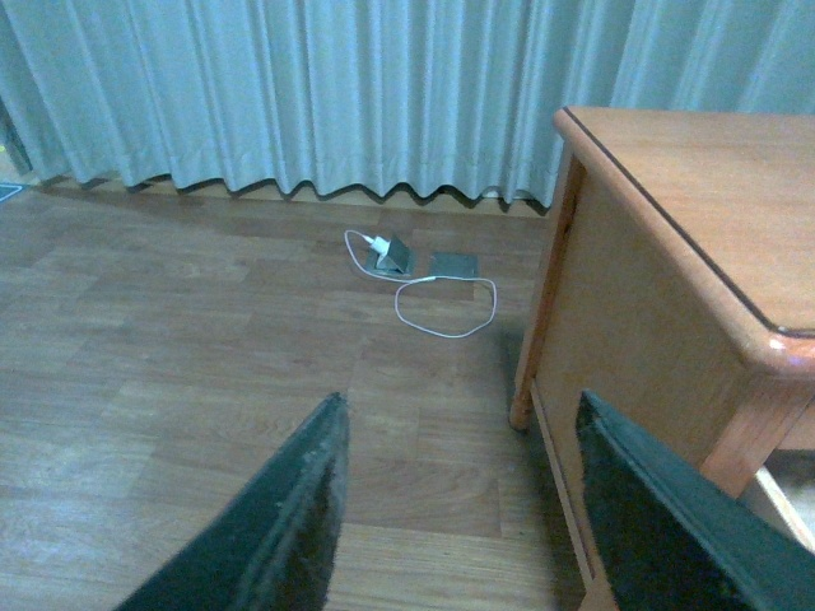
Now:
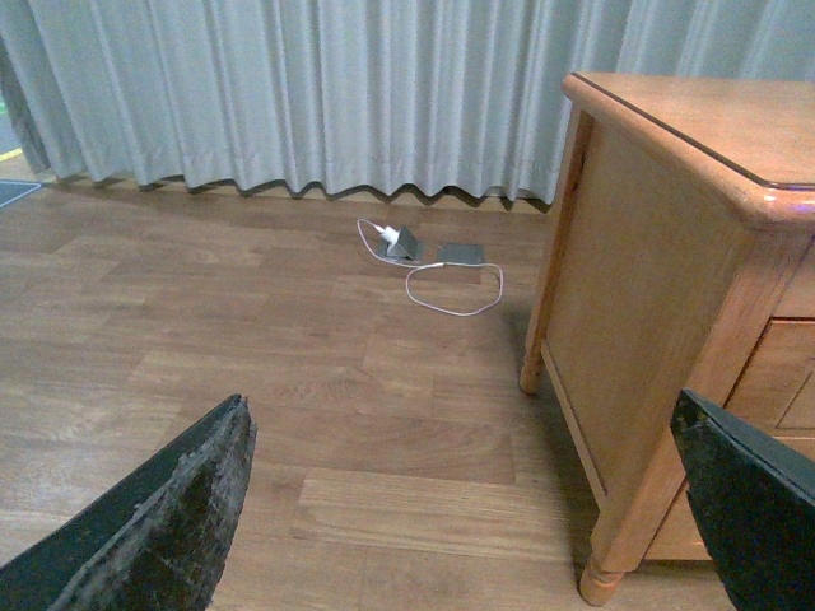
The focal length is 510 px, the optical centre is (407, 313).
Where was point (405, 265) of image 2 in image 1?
[395, 279]
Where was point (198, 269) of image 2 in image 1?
[180, 284]
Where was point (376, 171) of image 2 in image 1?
[368, 170]
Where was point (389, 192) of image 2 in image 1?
[381, 193]
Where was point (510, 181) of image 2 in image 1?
[506, 183]
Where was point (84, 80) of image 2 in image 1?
[62, 80]
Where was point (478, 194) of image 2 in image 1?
[473, 195]
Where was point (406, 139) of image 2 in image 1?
[399, 141]
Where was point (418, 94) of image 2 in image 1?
[410, 95]
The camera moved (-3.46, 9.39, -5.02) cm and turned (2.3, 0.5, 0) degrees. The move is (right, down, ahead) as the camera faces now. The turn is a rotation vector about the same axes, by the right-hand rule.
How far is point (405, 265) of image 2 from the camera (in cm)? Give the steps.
Match in image 1: (395, 279)
Lens distortion: small
Corrected for the turn = (395, 279) rotated by (-2.3, -0.5, 0) degrees = (391, 300)
Shift in y = 300 - 265 = 35 px
Pixels from centre = 300 - 313 = -13 px
Depth = (focal length * move down - pixels from centre * move ahead) / shift = (510 * 9.39 - (-13) * (-5.02)) / 35 = (4788.9 - 65.26) / 35 = 4723.64 / 35 = 135.0 cm
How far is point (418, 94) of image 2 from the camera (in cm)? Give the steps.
Match in image 1: (410, 95)
Lens distortion: small
Corrected for the turn = (410, 95) rotated by (-2.3, -0.5, 0) degrees = (406, 119)
Shift in y = 119 - 94 = 25 px
Pixels from centre = 119 - 313 = -194 px
Depth = (focal length * move down - pixels from centre * move ahead) / shift = (510 * 9.39 - (-194) * (-5.02)) / 25 = (4788.9 - 973.88) / 25 = 3815.02 / 25 = 152.6 cm
